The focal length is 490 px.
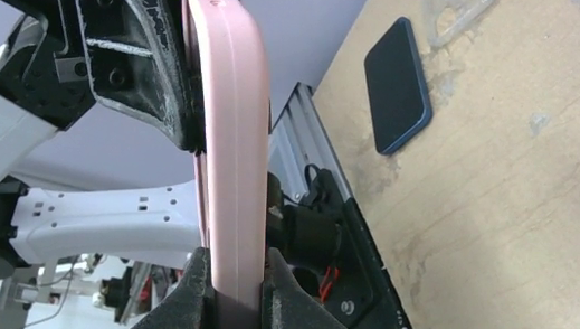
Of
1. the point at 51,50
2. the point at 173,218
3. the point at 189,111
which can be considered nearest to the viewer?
the point at 189,111

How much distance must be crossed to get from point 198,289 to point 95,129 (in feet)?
2.267

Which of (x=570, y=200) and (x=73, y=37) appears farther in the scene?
(x=570, y=200)

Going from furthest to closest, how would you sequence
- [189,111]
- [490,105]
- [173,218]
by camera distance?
[173,218]
[490,105]
[189,111]

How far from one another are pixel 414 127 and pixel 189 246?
9.49 inches

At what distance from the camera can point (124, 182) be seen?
0.818 meters

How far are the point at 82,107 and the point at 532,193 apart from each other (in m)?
0.310

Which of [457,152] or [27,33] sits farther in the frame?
[457,152]

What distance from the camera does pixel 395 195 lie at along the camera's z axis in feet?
1.569

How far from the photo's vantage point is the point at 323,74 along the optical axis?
744 millimetres

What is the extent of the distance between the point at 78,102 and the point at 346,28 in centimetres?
46.6

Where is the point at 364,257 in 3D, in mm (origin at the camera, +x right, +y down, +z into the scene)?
(73, 92, 480)

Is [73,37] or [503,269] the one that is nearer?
[73,37]

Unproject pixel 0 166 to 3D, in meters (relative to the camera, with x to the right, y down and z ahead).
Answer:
(-0.225, 0.001, 0.358)

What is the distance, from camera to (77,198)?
0.455 m

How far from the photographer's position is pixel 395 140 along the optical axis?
0.485m

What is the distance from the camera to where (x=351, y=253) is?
495 mm

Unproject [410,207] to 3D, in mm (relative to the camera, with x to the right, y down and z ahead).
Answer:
(109, 40, 453)

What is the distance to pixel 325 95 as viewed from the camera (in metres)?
0.671

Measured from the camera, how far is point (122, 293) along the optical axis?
1.653 meters

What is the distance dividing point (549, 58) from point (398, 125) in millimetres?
149

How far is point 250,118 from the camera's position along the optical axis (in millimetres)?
91

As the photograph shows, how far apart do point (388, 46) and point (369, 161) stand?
12.6cm
